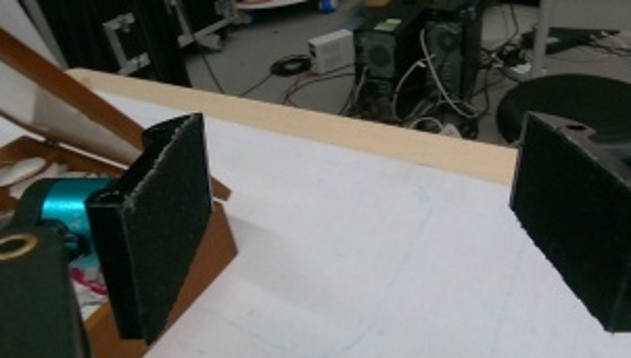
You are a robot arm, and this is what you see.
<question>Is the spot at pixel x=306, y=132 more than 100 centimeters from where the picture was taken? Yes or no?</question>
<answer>no</answer>
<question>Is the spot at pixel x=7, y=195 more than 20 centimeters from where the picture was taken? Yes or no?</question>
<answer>yes</answer>
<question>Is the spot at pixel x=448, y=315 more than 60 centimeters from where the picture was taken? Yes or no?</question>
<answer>no</answer>
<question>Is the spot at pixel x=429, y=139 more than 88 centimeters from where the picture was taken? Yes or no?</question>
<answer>no</answer>
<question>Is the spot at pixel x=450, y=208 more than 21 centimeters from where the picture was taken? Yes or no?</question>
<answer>yes</answer>
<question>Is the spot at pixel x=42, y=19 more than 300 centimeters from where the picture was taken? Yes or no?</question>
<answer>no</answer>
